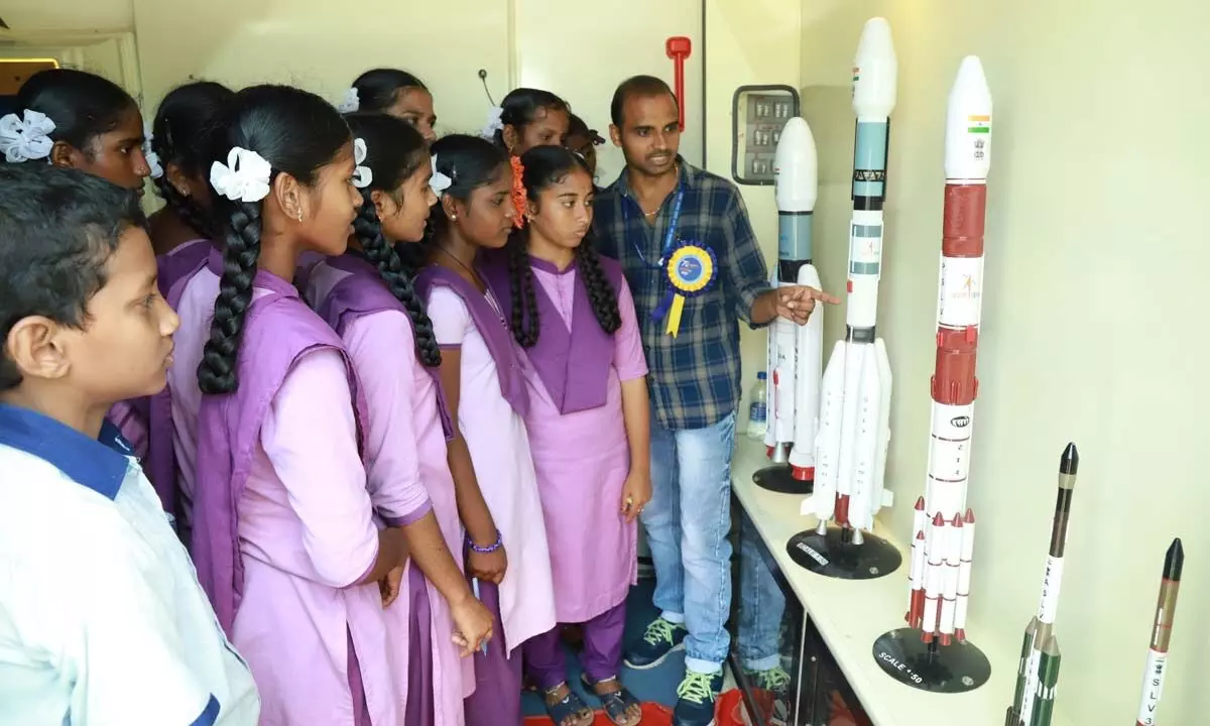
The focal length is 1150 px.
Query: Quick question, how long is the tall white rocket model near (861, 349)? Report lengths in metres. Round it.
Result: 1.0 m
Query: What gripper opening do I need for the yellow and blue rosette badge near (685, 279)? Report lengths in metres. Round it.
Result: 0.1 m
Query: length the yellow and blue rosette badge near (685, 279) please
Report lengths in metres. Round it.
Result: 0.2 m
Query: The rocket nose cone near (875, 72) or the rocket model near (955, 370) bigger?
Result: The rocket model
Query: Which one is closer to the lens, the rocket model near (955, 370) or the tall white rocket model near (861, 349), in this image?
Result: The rocket model
Query: How long is the black circular rocket stand near (931, 661), as best you can tell? Report lengths in metres. Round it.
Result: 0.2 m
